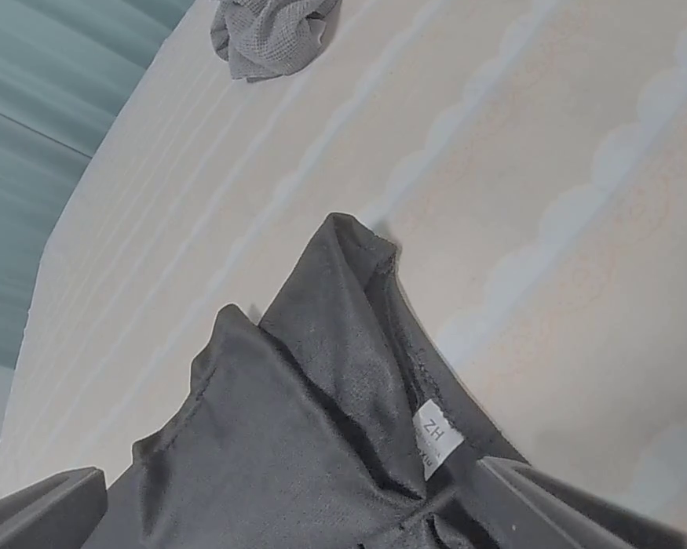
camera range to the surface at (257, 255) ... 251 mm
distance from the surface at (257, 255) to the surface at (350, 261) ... 96 mm
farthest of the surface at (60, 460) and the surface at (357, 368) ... The surface at (60, 460)
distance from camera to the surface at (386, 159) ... 207 mm
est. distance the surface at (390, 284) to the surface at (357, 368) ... 40 mm
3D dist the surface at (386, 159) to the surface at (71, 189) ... 1777 mm
